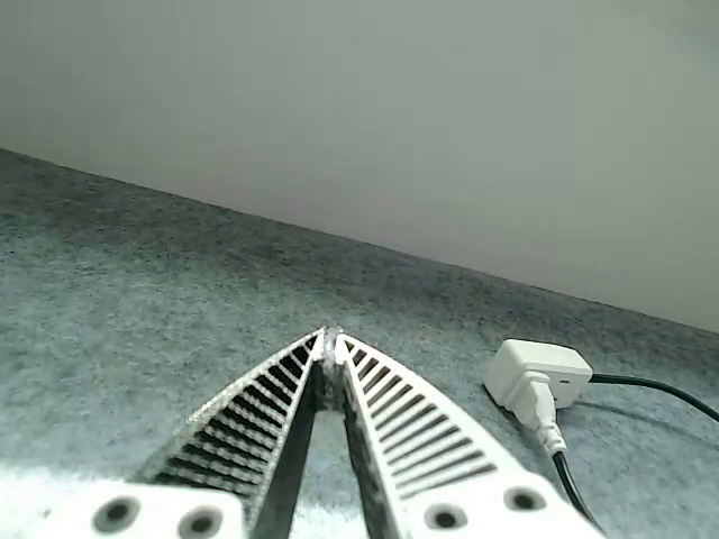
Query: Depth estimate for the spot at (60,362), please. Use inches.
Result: Close to 7.3 in.
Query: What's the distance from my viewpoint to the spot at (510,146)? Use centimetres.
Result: About 35.5 cm.
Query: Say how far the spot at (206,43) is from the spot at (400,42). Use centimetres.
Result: I get 11.8 cm.
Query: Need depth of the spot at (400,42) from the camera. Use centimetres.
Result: Depth: 31.6 cm.
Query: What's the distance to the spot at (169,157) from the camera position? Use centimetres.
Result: Roughly 33.5 cm from the viewpoint.
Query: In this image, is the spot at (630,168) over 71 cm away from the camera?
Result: No
